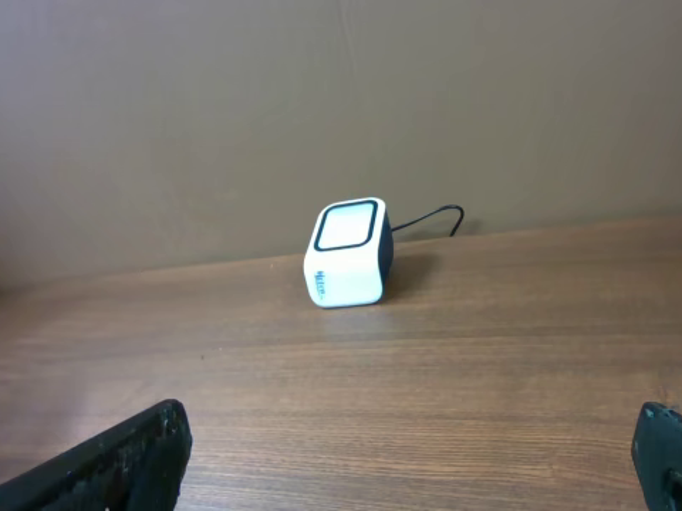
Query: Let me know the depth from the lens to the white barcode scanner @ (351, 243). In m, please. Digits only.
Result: 0.521
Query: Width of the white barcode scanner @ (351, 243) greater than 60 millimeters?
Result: yes
